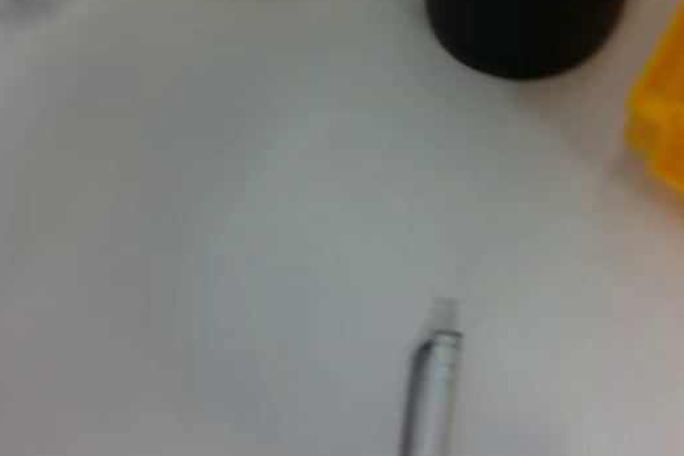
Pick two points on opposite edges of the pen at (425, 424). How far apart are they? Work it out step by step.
Physical size ≈ 1.4 cm
Edge pixels: (405, 422), (448, 428)
Size in pixels = √((448 - 405)² + (428 - 422)²) = 43 px
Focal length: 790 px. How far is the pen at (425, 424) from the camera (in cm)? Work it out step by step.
Distance from the camera = focal length · physical size / size in pixels = 790 · 1.4 / 43 = 25.7 cm
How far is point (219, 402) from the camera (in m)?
0.273
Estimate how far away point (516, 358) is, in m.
0.271
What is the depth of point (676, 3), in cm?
31.3
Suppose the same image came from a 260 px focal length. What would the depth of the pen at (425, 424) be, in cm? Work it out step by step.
Distance from the camera = focal length · physical size / size in pixels = 260 · 1.4 / 43 = 8.5 cm
